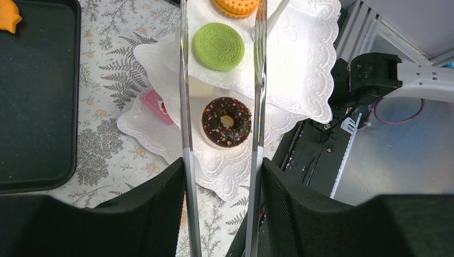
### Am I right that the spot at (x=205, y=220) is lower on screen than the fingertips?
Yes

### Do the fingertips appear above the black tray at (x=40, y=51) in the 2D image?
No

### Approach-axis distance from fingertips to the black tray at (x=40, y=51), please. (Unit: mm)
277 millimeters

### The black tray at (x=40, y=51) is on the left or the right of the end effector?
Left

